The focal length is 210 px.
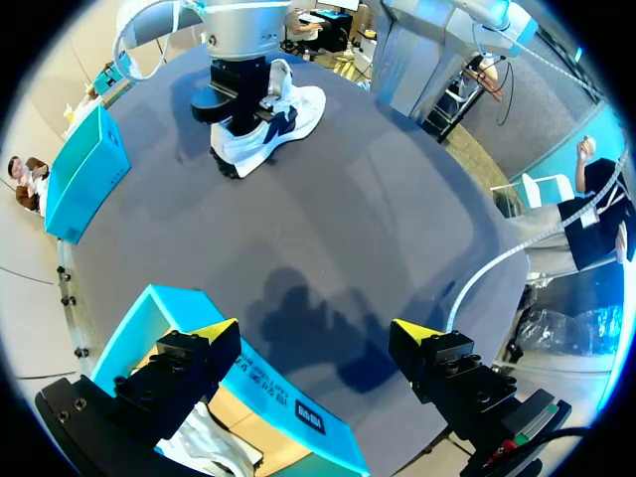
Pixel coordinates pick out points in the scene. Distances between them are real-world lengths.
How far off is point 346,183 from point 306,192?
80 millimetres

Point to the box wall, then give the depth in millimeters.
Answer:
(298,417), 199 millimeters

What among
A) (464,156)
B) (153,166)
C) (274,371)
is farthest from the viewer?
(464,156)

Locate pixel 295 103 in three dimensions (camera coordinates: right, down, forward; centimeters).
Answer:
(-4.1, -27.8, 35.1)

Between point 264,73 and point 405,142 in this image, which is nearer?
point 264,73

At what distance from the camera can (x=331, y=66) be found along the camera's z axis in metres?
1.67

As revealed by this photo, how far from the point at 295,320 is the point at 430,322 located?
9.93 inches

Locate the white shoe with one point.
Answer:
[269,124]

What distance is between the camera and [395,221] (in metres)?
0.38

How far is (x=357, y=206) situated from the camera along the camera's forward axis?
38.1cm

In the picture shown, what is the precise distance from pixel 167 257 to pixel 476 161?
7.660 ft

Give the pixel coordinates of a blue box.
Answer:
(85,170)

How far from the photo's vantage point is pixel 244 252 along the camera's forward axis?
34.2 centimetres

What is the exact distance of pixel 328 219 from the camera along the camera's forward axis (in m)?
0.37

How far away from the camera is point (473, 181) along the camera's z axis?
43.5cm

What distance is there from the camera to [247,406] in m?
0.16

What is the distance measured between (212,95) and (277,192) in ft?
0.69

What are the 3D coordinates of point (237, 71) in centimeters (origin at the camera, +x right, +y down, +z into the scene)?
(-9.7, -21.2, 17.9)

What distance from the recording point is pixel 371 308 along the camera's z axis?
337mm

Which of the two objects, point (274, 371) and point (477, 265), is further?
point (477, 265)
